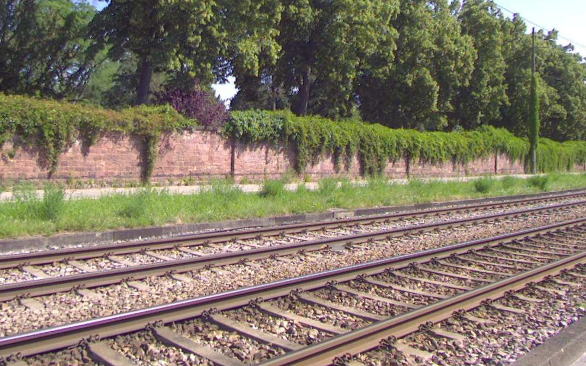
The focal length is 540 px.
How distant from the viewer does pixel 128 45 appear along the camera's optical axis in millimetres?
21495

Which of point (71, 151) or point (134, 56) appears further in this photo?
point (134, 56)

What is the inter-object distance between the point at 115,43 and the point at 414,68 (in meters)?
25.7

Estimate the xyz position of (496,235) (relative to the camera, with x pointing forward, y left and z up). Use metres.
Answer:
(11.58, -3.92, -0.96)

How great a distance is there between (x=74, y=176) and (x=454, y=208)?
1109 centimetres

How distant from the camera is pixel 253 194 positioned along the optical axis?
14.1 m

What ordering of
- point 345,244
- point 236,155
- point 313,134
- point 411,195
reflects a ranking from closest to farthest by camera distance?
point 345,244, point 411,195, point 236,155, point 313,134

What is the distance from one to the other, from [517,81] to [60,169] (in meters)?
51.6

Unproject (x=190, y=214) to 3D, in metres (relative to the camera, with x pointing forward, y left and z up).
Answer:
(10.29, 1.98, -0.59)

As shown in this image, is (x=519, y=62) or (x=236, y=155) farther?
(x=519, y=62)

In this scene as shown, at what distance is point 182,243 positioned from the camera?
868cm

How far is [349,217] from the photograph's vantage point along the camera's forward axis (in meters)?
13.6

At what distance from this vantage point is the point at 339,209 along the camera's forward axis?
527 inches

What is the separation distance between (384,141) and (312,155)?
5908 mm

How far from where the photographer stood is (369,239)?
10.1 metres

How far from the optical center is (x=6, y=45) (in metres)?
23.4

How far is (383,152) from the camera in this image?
30.2m

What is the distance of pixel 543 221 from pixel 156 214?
31.1 ft

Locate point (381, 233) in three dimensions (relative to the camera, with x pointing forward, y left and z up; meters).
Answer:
(10.49, -1.59, -0.90)

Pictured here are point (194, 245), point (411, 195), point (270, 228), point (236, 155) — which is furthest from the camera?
point (236, 155)

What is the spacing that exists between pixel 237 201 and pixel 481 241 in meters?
5.07

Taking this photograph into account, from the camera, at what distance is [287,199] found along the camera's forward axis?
13212 millimetres

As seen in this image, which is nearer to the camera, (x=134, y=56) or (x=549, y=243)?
(x=549, y=243)
